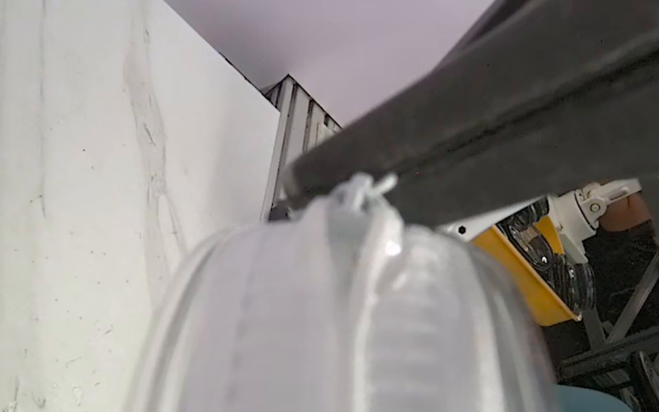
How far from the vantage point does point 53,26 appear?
0.467 meters

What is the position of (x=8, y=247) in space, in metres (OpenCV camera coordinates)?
(-0.201, 0.025, 0.354)

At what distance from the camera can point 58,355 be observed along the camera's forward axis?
0.346 m

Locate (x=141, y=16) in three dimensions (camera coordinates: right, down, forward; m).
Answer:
(-0.185, -0.173, 0.565)

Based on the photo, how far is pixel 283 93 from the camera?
0.723m

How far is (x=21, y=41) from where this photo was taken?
0.435m

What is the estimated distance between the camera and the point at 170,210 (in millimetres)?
475

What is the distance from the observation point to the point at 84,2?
0.510 meters

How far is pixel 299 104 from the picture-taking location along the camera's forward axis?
73.1cm

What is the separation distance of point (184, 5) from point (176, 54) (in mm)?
116

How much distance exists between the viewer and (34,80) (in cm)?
42.8

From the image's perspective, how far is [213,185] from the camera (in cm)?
53.3

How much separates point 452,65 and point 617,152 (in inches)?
0.83

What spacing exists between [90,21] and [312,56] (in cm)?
28.2

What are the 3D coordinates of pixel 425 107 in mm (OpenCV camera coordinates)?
(11, -11, 70)
